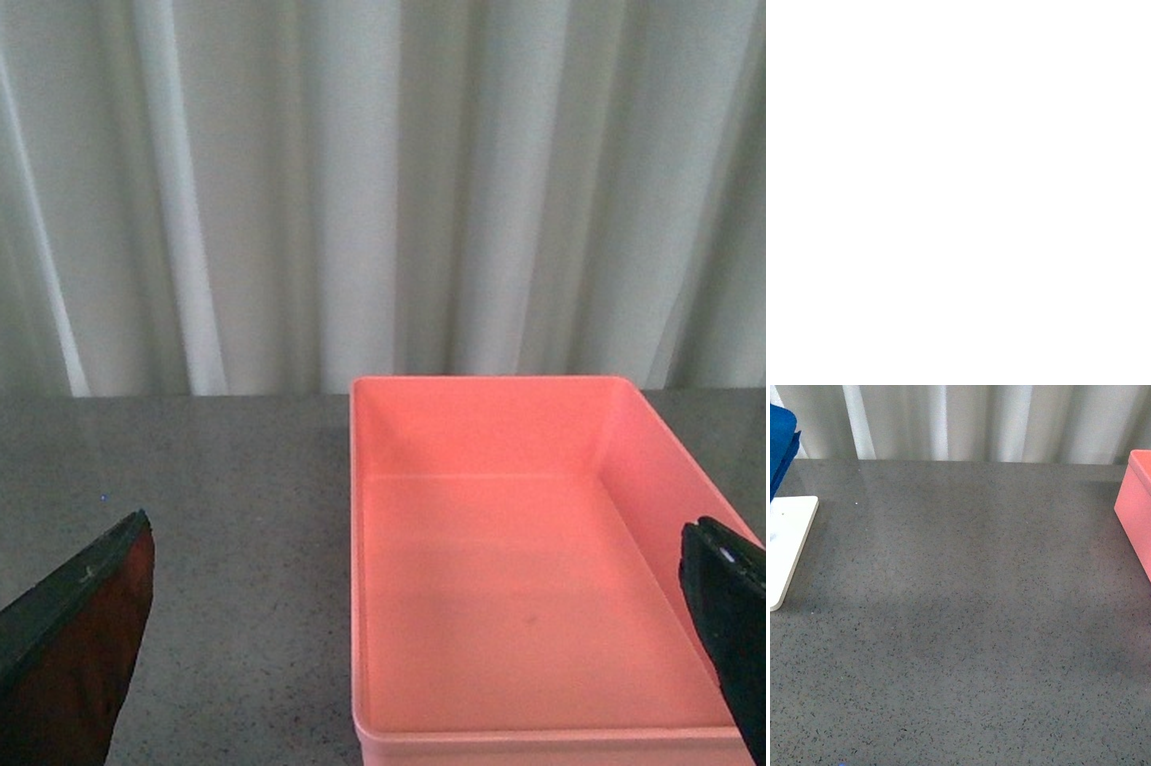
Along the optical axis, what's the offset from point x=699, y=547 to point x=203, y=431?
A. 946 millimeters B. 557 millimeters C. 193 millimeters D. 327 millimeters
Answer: B
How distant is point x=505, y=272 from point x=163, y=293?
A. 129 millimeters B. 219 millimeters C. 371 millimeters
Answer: C
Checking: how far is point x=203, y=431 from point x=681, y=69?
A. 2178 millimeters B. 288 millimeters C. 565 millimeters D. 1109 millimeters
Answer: C
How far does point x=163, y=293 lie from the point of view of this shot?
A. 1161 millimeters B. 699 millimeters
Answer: B
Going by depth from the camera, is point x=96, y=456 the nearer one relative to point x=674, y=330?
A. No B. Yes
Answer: B
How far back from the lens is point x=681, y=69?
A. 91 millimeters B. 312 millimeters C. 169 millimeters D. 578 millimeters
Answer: D
